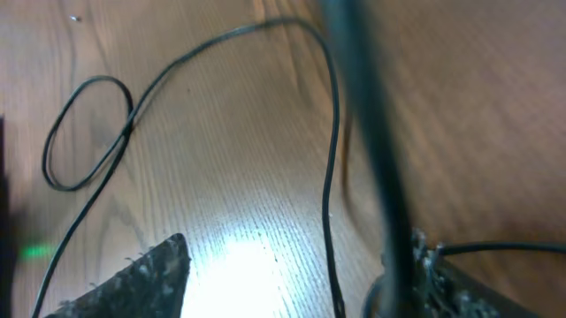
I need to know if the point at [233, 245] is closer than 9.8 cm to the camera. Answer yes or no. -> No
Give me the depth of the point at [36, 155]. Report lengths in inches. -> Close to 14.1 in.
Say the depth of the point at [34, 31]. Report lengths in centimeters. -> 44.8 cm.
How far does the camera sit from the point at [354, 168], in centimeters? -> I'd estimate 20.4 cm.
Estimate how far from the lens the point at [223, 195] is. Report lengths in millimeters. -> It's roughly 239 mm from the lens.
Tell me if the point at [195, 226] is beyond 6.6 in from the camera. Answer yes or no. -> Yes
